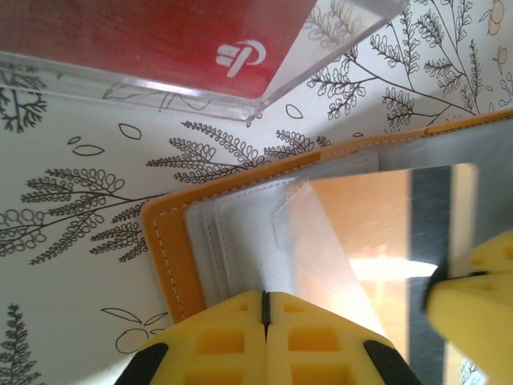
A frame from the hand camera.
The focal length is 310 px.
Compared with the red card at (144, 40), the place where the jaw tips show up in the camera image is lower.
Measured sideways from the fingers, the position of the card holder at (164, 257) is 2.8 centimetres left.
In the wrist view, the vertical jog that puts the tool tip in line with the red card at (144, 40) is 7.2 centimetres up.
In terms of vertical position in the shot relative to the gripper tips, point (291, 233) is further up.
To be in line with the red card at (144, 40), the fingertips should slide 2.4 centimetres left.
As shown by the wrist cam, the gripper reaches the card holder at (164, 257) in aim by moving up.
